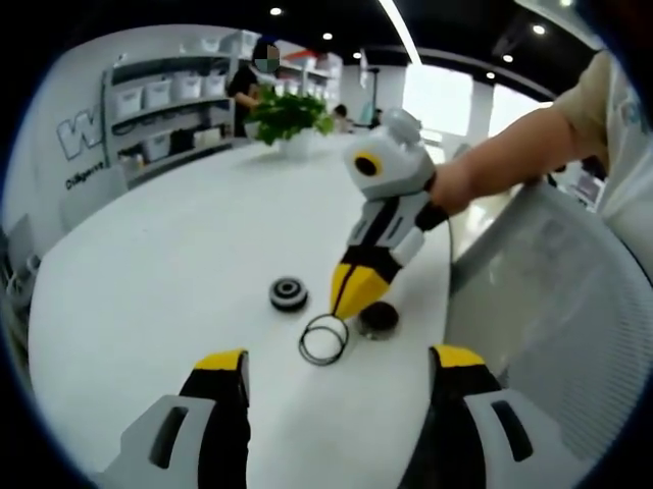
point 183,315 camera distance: 21cm
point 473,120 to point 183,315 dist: 553cm
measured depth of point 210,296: 24cm
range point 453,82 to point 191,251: 558cm
